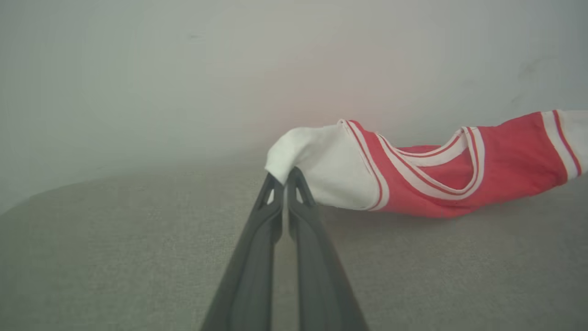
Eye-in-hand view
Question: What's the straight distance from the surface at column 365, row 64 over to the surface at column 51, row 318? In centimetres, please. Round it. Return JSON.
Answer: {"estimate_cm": 56}

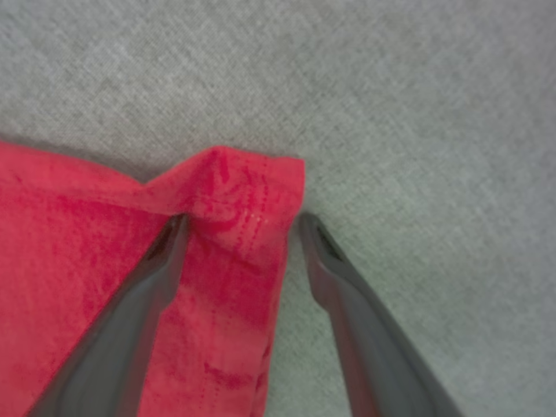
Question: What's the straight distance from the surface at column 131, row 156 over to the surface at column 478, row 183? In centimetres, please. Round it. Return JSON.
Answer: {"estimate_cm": 11}

